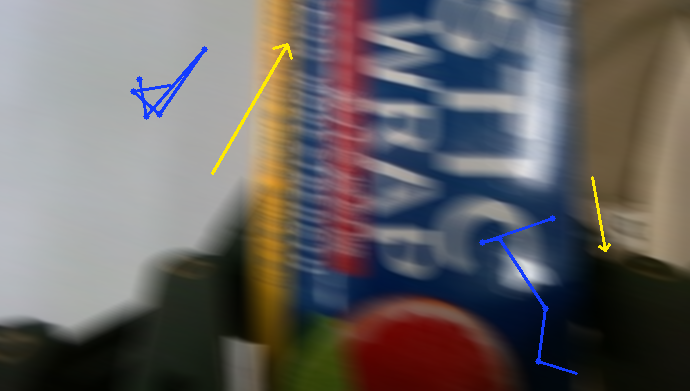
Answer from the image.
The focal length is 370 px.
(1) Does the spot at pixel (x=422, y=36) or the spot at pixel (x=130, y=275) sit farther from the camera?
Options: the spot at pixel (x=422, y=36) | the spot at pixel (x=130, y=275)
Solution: the spot at pixel (x=130, y=275)
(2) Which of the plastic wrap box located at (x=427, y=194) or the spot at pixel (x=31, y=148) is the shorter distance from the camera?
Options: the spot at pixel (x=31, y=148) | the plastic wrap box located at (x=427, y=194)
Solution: the plastic wrap box located at (x=427, y=194)
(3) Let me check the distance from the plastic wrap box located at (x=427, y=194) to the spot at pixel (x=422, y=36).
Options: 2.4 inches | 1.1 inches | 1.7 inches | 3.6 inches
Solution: 1.1 inches
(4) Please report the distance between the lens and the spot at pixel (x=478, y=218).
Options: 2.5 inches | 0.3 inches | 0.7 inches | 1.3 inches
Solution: 2.5 inches
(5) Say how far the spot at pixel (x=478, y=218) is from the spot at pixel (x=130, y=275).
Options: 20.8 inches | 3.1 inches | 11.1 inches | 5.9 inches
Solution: 5.9 inches
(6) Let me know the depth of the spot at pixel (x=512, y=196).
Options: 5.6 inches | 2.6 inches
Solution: 2.6 inches
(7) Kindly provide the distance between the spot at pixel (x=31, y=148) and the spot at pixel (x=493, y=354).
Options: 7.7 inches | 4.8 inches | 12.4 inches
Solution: 7.7 inches
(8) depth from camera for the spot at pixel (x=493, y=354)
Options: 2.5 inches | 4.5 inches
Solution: 2.5 inches
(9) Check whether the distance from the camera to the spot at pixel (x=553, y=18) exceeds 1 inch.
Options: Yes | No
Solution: Yes
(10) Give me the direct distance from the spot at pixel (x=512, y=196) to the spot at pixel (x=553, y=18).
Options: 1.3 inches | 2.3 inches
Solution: 1.3 inches
